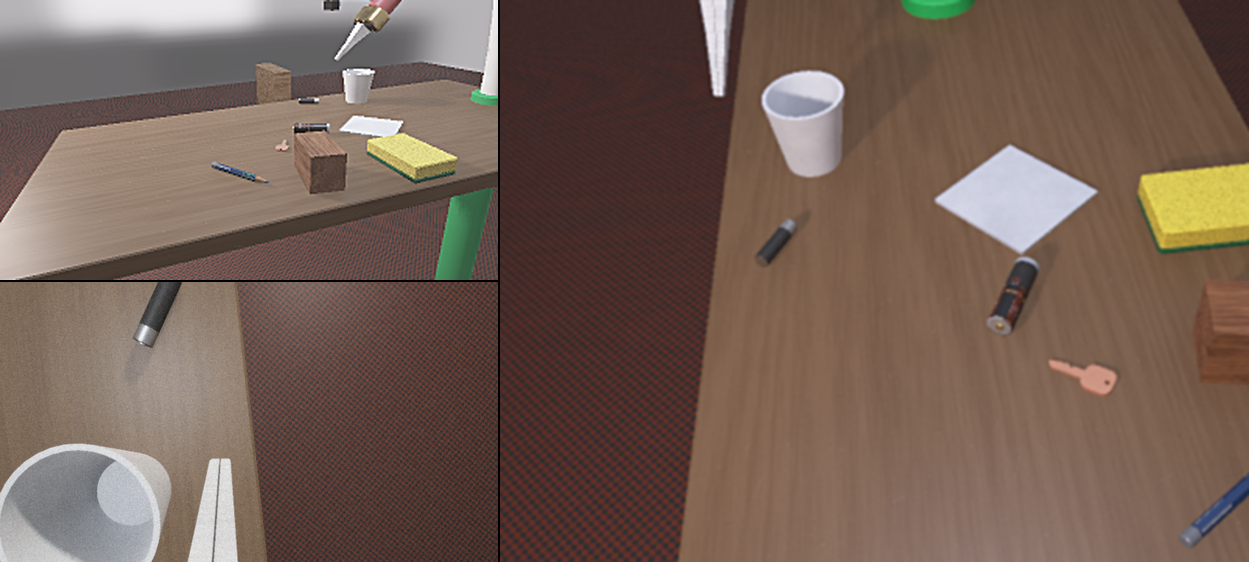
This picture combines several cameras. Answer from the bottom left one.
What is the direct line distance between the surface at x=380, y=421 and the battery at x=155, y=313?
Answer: 104.5 centimetres
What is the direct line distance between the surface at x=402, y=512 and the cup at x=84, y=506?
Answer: 114.7 centimetres
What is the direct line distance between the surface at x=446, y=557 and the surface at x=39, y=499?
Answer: 132.6 centimetres
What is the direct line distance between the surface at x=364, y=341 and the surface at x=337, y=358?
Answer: 11.2 centimetres
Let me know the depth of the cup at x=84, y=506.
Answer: 20.1 centimetres
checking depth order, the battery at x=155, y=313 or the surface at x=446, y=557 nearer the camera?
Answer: the battery at x=155, y=313
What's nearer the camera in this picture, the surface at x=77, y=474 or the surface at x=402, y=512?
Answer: the surface at x=77, y=474
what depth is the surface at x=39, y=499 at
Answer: 16.5 centimetres
